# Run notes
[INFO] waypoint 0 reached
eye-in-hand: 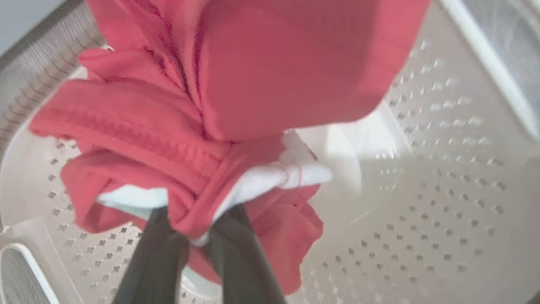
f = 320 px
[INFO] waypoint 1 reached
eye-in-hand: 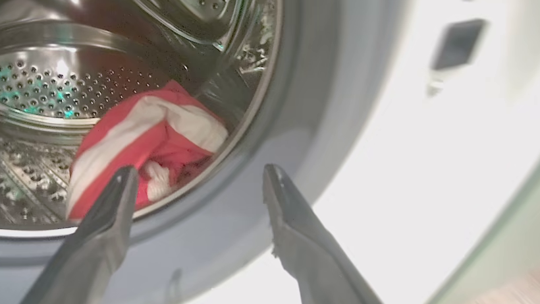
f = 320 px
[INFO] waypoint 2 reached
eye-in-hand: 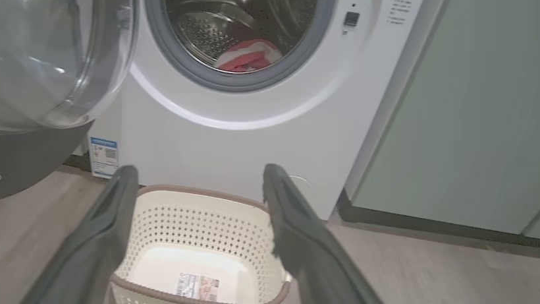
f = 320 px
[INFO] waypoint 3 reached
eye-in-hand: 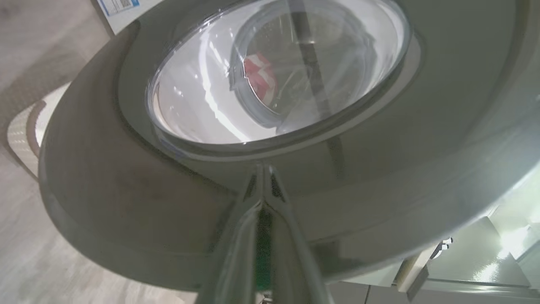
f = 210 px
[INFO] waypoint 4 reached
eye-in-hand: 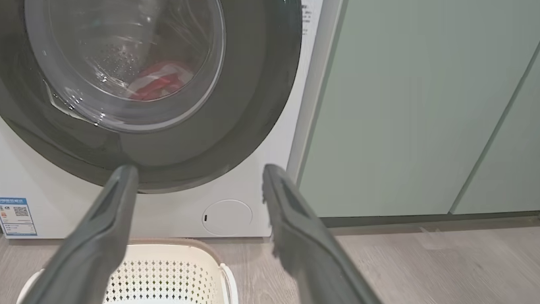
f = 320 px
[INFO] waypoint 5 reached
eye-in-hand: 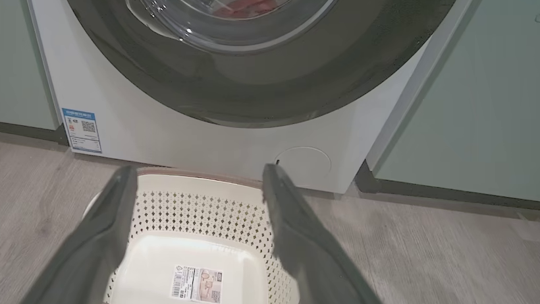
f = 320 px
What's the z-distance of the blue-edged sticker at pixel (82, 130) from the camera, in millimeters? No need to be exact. About 610 mm from the camera.
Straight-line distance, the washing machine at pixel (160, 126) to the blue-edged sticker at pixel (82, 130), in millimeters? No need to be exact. I get 173 mm.
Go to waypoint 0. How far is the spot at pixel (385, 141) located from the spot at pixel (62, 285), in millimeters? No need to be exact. About 276 mm.
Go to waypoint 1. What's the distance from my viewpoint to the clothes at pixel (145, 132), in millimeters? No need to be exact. Maybe 316 mm.
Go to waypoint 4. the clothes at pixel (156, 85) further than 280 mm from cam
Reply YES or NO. YES
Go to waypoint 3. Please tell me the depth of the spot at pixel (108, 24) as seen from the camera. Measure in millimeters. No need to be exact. Around 512 mm.
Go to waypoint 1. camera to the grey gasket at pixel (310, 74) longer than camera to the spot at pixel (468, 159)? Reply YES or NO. NO
